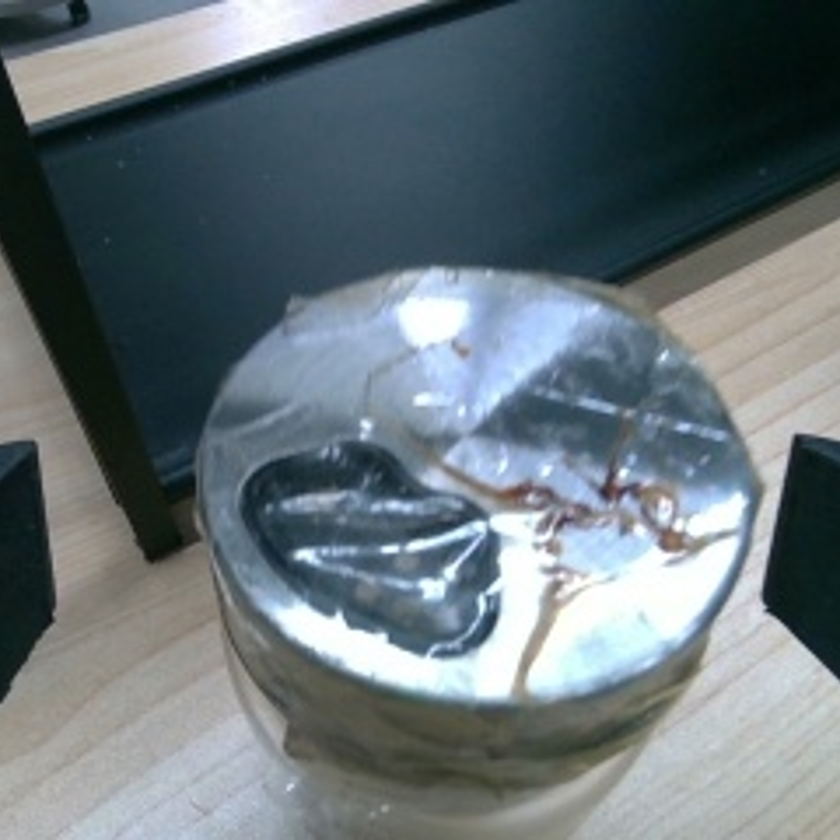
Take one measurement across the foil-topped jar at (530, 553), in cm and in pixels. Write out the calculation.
Physical size ≈ 4.8 cm
Edges: (215, 553), (743, 553)
Apparent size = 743 − 215 = 528 px
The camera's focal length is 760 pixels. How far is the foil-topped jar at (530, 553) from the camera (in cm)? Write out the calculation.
Depth = focal length × physical size / apparent size = 760 × 4.8 / 528 = 6.9 cm
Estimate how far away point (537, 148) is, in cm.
28.3
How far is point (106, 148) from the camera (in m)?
0.299
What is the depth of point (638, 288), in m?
0.248
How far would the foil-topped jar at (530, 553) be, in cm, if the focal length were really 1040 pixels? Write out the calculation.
Depth = focal length × physical size / apparent size = 1040 × 4.8 / 528 = 9.5 cm
